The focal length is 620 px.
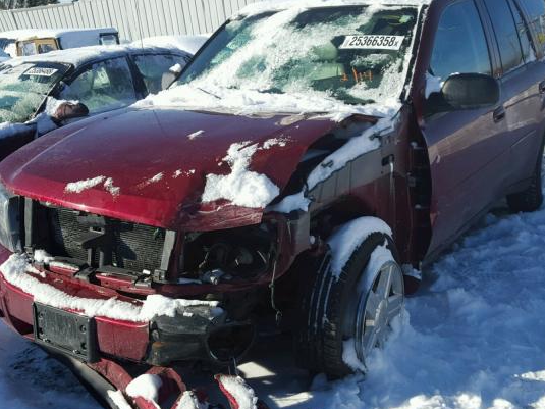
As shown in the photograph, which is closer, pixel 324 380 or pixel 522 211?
pixel 324 380

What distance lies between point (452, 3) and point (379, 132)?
52.2 inches

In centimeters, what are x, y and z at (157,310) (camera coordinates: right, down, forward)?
(-44, 40, 236)

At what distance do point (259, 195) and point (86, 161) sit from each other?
0.86 m

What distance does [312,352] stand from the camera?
9.09 feet

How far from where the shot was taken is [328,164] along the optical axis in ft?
8.93

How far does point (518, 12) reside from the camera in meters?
4.81

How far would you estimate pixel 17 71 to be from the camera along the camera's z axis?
5.84m

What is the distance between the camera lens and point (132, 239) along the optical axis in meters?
2.57

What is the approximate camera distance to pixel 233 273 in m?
2.50

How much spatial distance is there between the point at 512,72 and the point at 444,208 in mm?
1473

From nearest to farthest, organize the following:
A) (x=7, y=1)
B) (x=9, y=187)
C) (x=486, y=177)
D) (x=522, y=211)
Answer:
(x=9, y=187)
(x=486, y=177)
(x=522, y=211)
(x=7, y=1)

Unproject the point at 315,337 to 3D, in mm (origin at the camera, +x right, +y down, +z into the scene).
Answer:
(189, 584, 2733)

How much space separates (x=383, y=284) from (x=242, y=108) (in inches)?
46.5

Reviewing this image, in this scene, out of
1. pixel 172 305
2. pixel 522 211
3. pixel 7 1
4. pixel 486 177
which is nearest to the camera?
pixel 172 305

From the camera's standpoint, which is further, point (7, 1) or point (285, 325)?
point (7, 1)

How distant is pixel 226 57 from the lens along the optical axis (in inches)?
162

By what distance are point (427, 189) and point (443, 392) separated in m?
1.09

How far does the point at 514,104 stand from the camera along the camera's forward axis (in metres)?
4.36

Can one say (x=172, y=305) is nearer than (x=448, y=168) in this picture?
Yes

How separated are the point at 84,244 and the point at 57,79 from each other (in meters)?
3.34

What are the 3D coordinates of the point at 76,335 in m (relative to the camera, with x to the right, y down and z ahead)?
(-0.80, 0.53, 2.53)

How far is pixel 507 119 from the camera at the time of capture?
4.27 m
